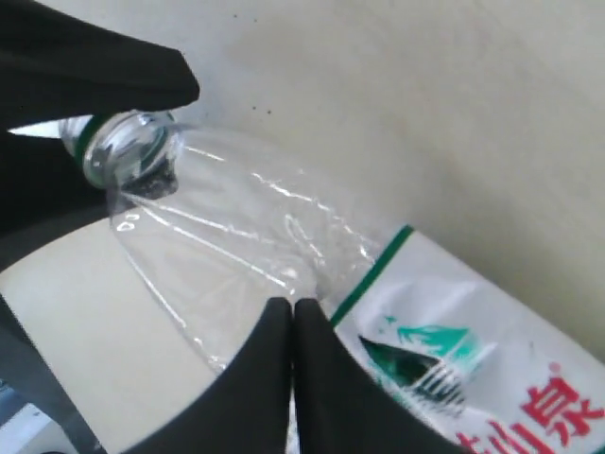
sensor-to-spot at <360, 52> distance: 11.8cm
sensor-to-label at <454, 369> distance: 10.0cm
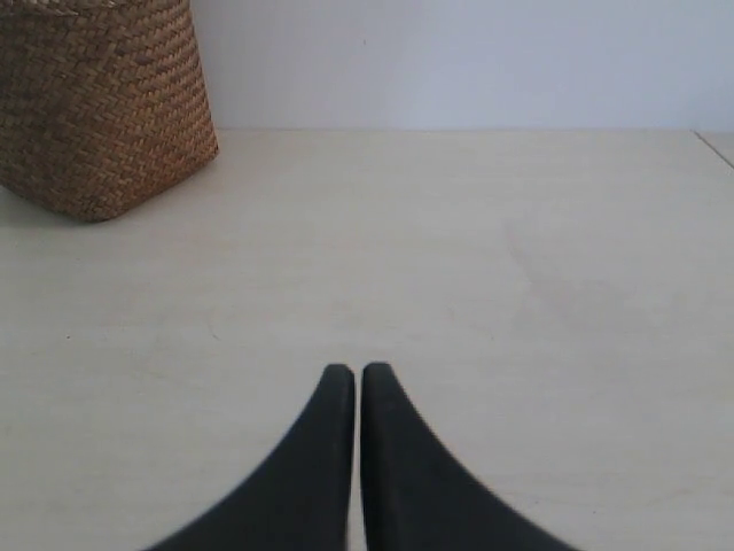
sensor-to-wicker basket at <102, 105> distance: 44.5cm
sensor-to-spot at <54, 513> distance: 28.3cm
